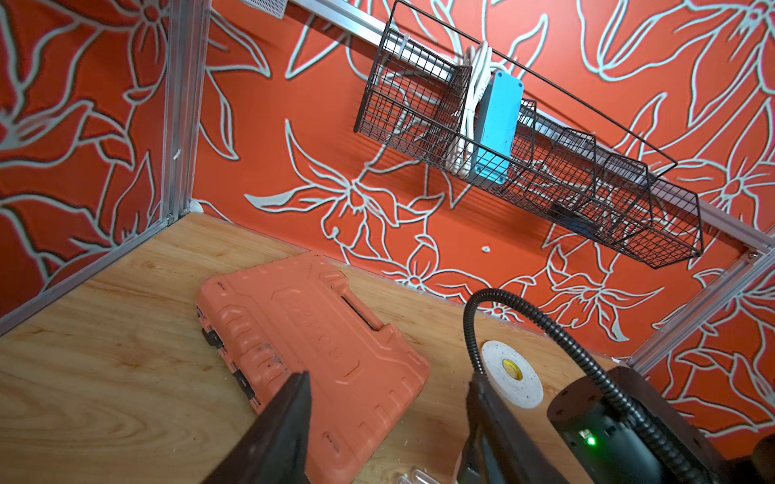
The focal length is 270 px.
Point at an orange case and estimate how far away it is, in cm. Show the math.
Location: (283, 311)
Opposite edges: (250, 268), (383, 439)
Apparent size = sqrt((383 - 250)**2 + (439 - 268)**2) = 217 px
Physical size ~ 25.9 cm
Distance = focal length * physical size / apparent size = 270 * 25.9 / 217 = 32.2 cm
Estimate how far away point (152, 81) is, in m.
0.393
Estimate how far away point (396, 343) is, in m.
0.380
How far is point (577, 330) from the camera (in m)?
0.733
